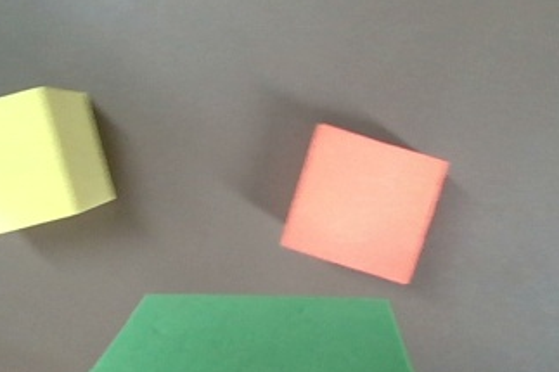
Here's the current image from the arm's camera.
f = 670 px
Is the orange block at (367, 192) too wide to go between the gripper's fingers at their full opening of 79 millimetres?
[1] No [2] Yes
[1]
Imagine someone sliding the yellow foam cube at (16, 161) over to the orange block at (367, 192). Right or left, in the image?
[1] left [2] right
[2]
